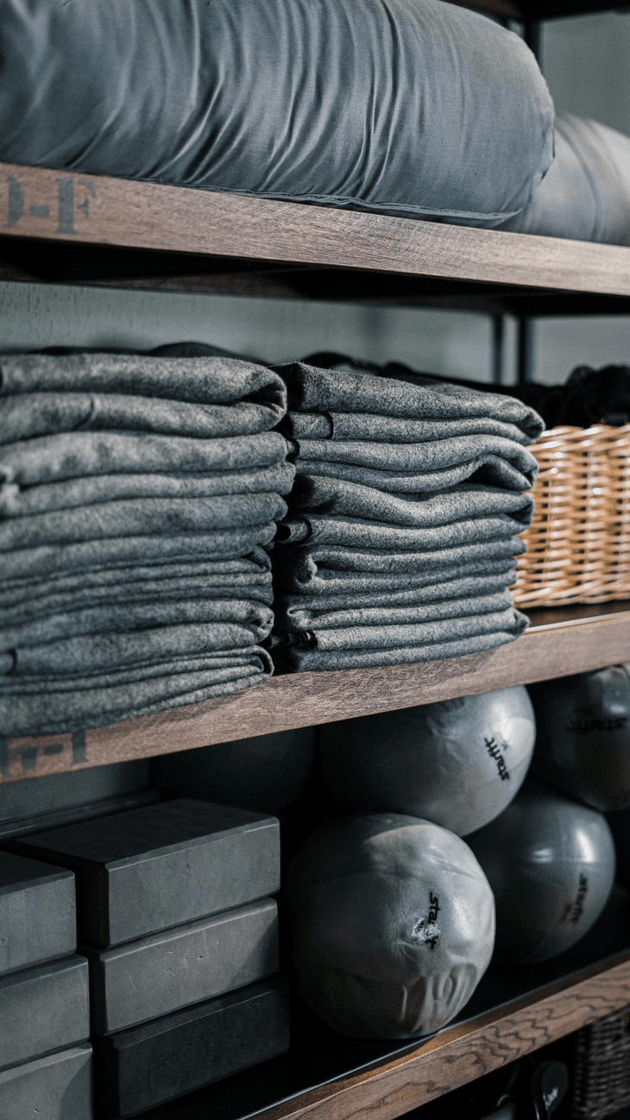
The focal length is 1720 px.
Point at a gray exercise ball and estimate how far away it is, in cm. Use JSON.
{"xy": [389, 925], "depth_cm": 168.9}
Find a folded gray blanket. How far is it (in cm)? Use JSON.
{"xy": [400, 398], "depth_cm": 160.2}
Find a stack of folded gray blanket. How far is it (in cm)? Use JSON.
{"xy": [398, 519], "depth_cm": 160.6}
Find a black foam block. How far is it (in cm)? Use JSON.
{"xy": [161, 865], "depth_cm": 160.4}
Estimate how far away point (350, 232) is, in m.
1.531
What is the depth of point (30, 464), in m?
1.314
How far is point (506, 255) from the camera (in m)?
1.685
